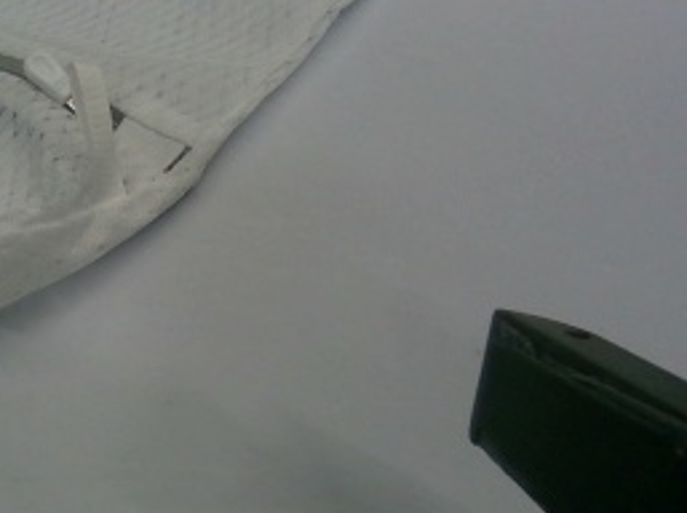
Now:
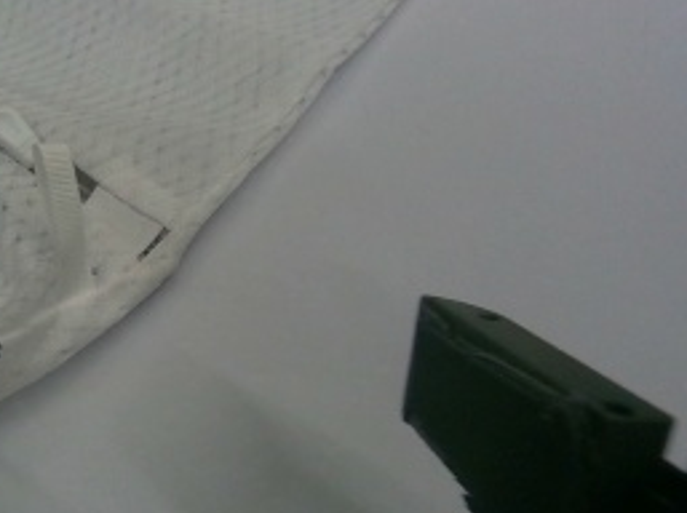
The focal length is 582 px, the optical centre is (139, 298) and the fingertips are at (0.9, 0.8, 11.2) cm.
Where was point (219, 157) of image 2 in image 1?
[235, 87]
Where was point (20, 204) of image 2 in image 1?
[56, 132]
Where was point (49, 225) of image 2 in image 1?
[83, 146]
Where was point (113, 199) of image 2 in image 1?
[139, 126]
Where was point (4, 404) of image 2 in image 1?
[43, 294]
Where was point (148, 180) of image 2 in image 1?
[170, 109]
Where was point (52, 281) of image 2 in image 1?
[86, 187]
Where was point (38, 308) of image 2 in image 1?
[75, 209]
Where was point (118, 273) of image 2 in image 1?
[147, 183]
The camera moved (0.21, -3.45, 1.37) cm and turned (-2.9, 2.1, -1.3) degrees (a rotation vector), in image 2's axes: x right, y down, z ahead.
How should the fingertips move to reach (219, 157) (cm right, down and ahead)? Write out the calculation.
Same point in image 1: (235, 87)
Lens distortion: small
With the camera's turn undone = (235, 87) rotated by (2.9, -2.1, 1.3) degrees = (220, 56)
Parallax in y = 56 - 157 = -101 px
Pixels from centre = 56 - 298 = -242 px
Depth = (focal length * move down - pixels from centre * move ahead) / parallax = (582 * (-3.45) - (-242) * 1.37) / (-101) = (-2007.9 - (-331.54)) / (-101) = -1676.36 / (-101) = 16.6 cm
Right of the camera = (x - centre x) * depth / focal length = (219 - 139) * 16.6 / 582 = 2.3 cm
Down from the camera = (y - centre y) * depth / focal length = (157 - 298) * 16.6 / 582 = -4.0 cm
From the fingertips = (right, down, depth) - fingertips = (2.3, -4.0, 16.6) - (0.9, 0.8, 11.2) = (1.4, -4.8, 5.4) cm
Is that point where the fingertips would close? no
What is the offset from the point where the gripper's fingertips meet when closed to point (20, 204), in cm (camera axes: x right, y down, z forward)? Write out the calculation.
Same point in image 1: (56, 132)
Lens distortion: small
With the camera's turn undone = (56, 132) rotated by (2.9, -2.1, 1.3) degrees = (37, 96)
Parallax in y = 96 - 204 = -108 px
Pixels from centre = 96 - 298 = -202 px
Depth = (focal length * move down - pixels from centre * move ahead) / parallax = (582 * (-3.45) - (-202) * 1.37) / (-108) = (-2007.9 - (-276.74)) / (-108) = -1731.16 / (-108) = 16.0 cm
Right of the camera = (x - centre x) * depth / focal length = (20 - 139) * 16.0 / 582 = -3.3 cm
Down from the camera = (y - centre y) * depth / focal length = (204 - 298) * 16.0 / 582 = -2.6 cm
From the fingertips = (right, down, depth) - fingertips = (-3.3, -2.6, 16.0) - (0.9, 0.8, 11.2) = (-4.2, -3.4, 4.8) cm
Is that point where the fingertips would close? no
